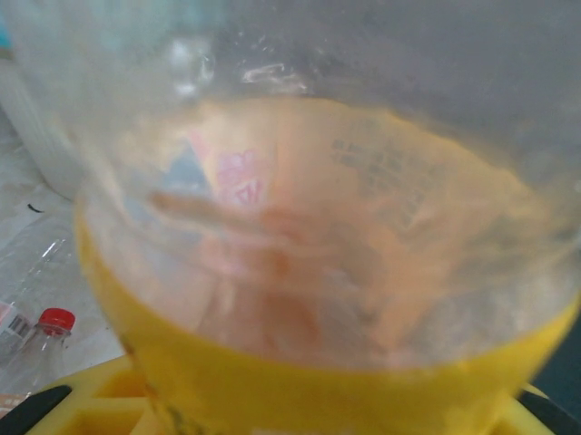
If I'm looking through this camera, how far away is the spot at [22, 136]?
The distance between the lens and the spot at [22, 136] is 41.1 cm.
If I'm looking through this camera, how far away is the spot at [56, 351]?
The distance between the lens and the spot at [56, 351] is 35.9 cm.
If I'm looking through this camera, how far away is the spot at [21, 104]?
The distance between the lens and the spot at [21, 104] is 36.0 cm.
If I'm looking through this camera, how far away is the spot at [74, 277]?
The distance between the lens and the spot at [74, 277] is 41.1 cm.
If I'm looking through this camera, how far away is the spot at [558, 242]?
The distance between the lens and the spot at [558, 242] is 35.1 cm.
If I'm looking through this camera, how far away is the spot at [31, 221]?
The distance between the lens and the spot at [31, 221] is 45.0 cm.
